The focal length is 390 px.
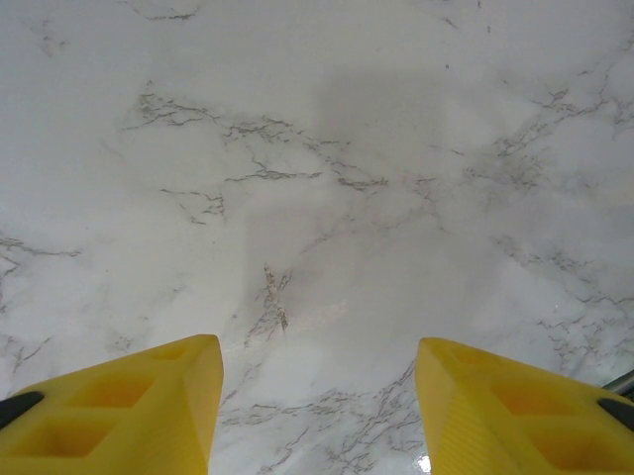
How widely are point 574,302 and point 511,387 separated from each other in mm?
269

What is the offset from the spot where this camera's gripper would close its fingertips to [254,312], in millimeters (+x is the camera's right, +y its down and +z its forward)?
(-31, 8, 96)

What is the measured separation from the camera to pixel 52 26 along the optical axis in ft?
0.473

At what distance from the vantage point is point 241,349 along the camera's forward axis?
0.191 meters

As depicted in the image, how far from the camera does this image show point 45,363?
0.522ft

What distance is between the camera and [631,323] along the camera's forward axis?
32.0 cm

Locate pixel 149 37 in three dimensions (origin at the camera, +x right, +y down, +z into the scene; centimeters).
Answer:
(-6.8, -8.1, 15.7)

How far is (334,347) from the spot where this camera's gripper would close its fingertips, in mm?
121

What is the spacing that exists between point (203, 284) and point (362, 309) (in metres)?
0.087

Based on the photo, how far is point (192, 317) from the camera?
0.590 ft

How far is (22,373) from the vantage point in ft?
0.513

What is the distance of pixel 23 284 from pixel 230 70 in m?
0.122

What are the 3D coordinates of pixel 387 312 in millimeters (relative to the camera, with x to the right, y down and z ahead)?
(41, 44, 222)

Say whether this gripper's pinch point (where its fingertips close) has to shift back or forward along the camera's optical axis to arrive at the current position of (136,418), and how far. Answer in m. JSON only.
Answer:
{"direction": "back", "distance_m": 0.037}

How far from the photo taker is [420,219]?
222 mm

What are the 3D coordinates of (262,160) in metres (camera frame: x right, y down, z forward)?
(-0.025, -0.035, 0.182)

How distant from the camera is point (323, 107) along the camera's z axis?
19.0 centimetres

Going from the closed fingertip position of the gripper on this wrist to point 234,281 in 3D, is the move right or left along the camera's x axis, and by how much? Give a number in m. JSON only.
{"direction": "left", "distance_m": 0.040}

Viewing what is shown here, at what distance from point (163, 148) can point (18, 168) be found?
0.053m

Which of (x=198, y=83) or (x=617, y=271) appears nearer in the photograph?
(x=198, y=83)

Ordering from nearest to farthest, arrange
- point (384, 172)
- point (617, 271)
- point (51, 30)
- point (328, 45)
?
point (51, 30), point (328, 45), point (384, 172), point (617, 271)

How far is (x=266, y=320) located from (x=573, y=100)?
245 mm

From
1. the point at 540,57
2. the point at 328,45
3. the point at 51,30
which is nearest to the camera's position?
the point at 51,30

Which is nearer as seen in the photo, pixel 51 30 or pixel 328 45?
pixel 51 30

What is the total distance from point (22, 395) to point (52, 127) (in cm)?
12.1

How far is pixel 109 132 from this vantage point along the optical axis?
15.6 centimetres

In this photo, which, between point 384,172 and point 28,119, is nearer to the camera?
point 28,119
